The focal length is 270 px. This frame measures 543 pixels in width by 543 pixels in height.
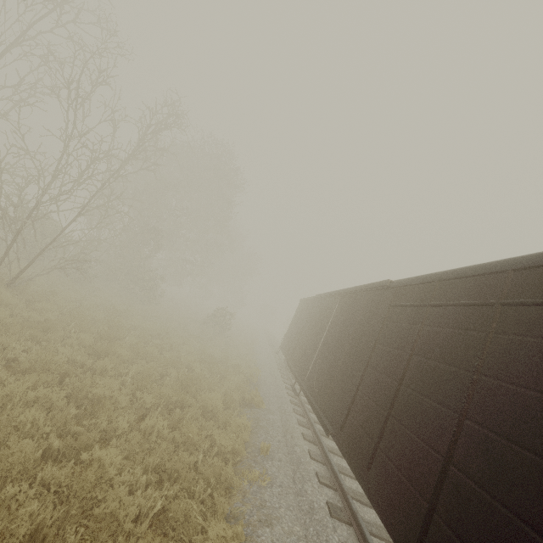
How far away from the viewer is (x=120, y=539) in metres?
3.12

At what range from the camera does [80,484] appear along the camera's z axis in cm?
355

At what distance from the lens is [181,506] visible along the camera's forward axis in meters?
3.81

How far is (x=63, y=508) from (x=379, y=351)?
5421 mm

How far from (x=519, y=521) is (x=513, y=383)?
1110mm

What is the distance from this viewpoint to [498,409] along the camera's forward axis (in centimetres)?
273

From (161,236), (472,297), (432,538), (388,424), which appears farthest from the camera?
(161,236)

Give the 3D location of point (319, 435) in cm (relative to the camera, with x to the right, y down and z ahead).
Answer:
(146, 501, 829)

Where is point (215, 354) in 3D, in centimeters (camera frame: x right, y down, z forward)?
(-310, 461, 1514)

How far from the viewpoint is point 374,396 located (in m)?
4.93

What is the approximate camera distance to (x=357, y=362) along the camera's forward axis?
6.20 meters

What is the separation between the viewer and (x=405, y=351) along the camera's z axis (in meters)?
4.64

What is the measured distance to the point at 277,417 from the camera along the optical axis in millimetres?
9398

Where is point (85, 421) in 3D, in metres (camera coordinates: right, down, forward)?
(-3.48, 2.80, 5.07)

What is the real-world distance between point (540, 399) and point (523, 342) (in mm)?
589

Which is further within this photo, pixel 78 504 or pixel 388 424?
pixel 388 424

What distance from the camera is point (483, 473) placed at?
260 cm

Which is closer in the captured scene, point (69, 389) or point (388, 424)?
point (388, 424)

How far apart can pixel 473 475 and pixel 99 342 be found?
30.7ft

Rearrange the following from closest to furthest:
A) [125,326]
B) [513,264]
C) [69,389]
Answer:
[513,264], [69,389], [125,326]

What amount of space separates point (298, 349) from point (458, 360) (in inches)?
380

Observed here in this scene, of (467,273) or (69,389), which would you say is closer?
(467,273)
